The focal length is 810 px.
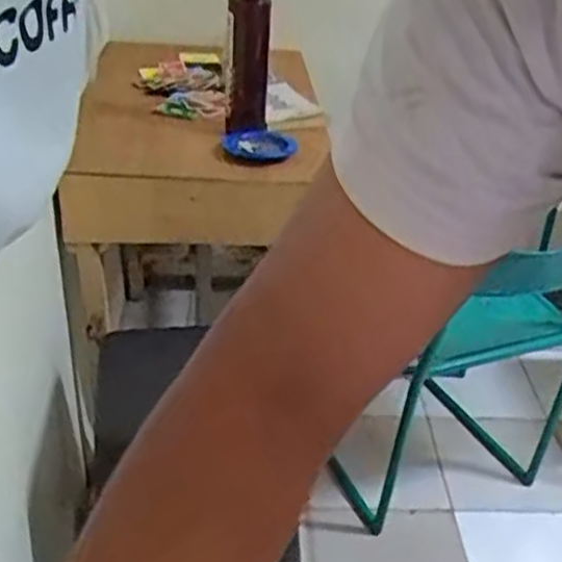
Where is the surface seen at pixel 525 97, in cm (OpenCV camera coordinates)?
(8.3, -6.3, 27.7)

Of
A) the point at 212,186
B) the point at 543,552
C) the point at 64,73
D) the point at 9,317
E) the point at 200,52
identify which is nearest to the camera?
the point at 64,73

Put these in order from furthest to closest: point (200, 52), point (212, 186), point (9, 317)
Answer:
point (200, 52)
point (212, 186)
point (9, 317)

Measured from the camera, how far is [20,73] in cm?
74.7

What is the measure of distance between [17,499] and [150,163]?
61.6 centimetres

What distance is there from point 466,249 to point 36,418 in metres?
1.23

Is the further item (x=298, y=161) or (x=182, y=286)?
(x=182, y=286)

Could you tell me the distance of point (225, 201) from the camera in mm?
1393

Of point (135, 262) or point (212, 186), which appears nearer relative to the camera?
point (212, 186)

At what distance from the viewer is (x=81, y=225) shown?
1.28m

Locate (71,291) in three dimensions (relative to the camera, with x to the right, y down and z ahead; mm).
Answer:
(-346, 19, 1344)

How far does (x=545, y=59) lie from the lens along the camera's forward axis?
267mm

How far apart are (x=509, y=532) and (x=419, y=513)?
18.5cm

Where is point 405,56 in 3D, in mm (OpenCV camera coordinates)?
(45, -81, 297)

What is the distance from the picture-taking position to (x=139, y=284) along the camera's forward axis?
217.1cm

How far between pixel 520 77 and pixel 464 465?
4.977ft

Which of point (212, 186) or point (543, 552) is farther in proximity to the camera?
point (543, 552)

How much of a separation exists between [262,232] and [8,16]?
818 millimetres

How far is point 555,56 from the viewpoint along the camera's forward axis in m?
0.27

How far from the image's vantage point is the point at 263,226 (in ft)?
4.78

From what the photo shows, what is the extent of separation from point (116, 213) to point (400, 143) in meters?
1.05

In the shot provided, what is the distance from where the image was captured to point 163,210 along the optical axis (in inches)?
52.87

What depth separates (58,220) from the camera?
4.069 ft
